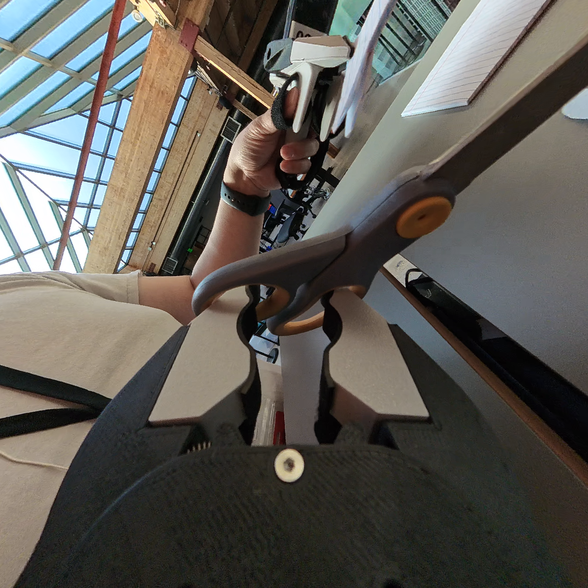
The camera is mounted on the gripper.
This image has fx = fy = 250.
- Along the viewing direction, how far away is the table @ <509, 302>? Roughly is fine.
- Close to 5 inches.
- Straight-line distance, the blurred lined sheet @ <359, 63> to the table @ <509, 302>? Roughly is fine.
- Best guess: 6 inches.
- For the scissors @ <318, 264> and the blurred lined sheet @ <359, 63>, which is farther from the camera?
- The blurred lined sheet is further.
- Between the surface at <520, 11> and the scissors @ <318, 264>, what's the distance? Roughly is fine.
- It's about 12 inches.
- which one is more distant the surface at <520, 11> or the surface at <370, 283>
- The surface at <520, 11>, by depth.
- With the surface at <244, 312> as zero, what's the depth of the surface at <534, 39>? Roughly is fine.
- The gap is 3 inches.
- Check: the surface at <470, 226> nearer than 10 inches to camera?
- Yes.
